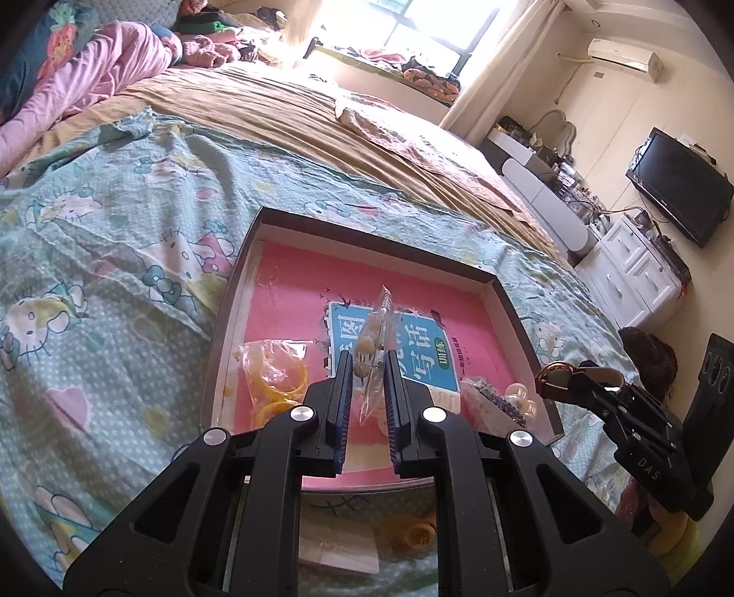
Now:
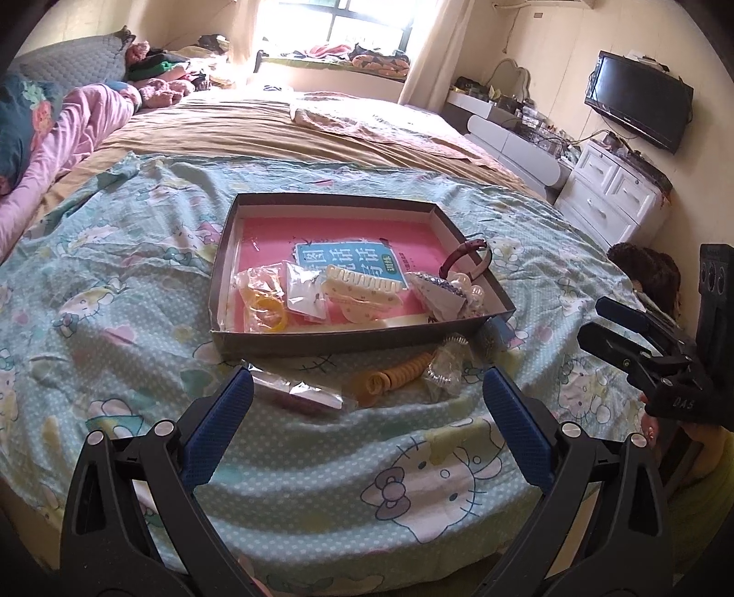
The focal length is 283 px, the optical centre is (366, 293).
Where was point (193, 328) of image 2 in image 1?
[173, 414]
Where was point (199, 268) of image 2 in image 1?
[190, 315]
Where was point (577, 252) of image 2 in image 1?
[603, 344]
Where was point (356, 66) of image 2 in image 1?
[406, 79]
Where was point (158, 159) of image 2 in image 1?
[175, 124]
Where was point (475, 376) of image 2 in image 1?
hidden
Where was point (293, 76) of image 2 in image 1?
[342, 72]
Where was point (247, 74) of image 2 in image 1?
[297, 58]
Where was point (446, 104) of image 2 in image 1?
[486, 139]
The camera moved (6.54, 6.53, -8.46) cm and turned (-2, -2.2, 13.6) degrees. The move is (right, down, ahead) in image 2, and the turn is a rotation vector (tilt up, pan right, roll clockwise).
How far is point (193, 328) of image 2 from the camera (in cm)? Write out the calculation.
In image 1: (173, 414)
Lens distortion: too large to triangulate
Estimated depth ≈ 22.7 cm
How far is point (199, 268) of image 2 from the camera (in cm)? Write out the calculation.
In image 1: (190, 315)
Lens distortion: too large to triangulate
Estimated depth ≈ 26.7 cm
